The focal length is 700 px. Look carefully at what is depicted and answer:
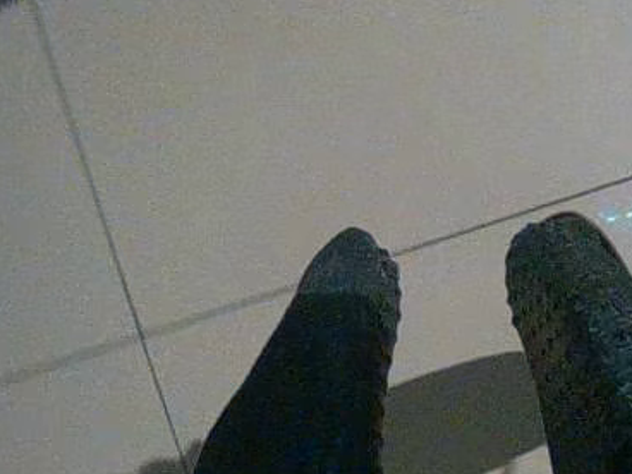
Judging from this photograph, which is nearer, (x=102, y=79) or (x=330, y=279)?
(x=330, y=279)

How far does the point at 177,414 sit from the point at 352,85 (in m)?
0.359

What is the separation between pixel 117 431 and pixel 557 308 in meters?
0.709

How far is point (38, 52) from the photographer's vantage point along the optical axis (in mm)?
730

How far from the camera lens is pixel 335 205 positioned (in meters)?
0.637

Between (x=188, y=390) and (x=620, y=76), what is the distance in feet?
1.614

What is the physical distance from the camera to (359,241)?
103mm

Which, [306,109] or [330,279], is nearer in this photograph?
[330,279]

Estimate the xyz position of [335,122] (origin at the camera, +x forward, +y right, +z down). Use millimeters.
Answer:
(631, 19, -103)

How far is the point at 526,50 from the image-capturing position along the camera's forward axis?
1.904 ft

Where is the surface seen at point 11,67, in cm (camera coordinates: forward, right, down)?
(74.2, -30.5, -17.2)

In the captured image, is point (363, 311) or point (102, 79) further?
point (102, 79)

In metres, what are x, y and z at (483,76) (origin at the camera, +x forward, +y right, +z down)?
(0.592, 0.145, -0.140)

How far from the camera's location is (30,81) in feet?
2.413

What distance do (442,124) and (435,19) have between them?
0.091 metres

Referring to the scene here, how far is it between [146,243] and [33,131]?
0.168 m

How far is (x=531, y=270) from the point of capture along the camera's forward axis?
0.089m

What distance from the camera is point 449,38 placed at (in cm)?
59.7

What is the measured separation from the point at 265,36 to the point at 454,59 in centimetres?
17.6

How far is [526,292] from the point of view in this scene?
93 mm

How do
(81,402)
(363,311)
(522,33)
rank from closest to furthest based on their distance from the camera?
(363,311) < (522,33) < (81,402)

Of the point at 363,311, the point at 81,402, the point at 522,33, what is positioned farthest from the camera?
the point at 81,402

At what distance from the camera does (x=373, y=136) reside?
62.0cm
